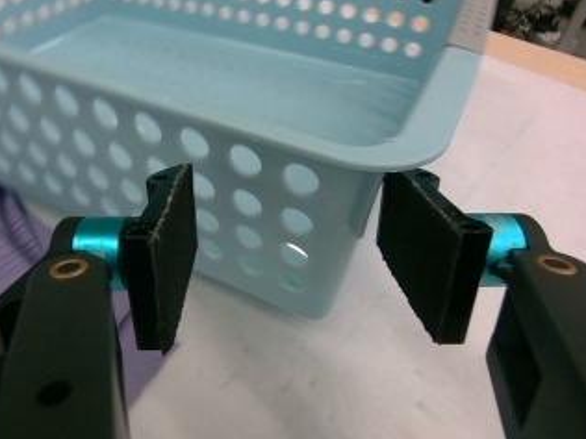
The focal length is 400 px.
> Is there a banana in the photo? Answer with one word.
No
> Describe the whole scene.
A light blue plastic basket with rows of round holes sits on a pale surface. Two dark gripper fingers reach in from the left and right, on either side of the basket's near corner. Something purple is partly visible at the left.
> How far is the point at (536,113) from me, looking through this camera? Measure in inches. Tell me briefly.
Estimated at 10.2 in.
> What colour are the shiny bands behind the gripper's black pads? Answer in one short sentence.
The shiny bands are teal.
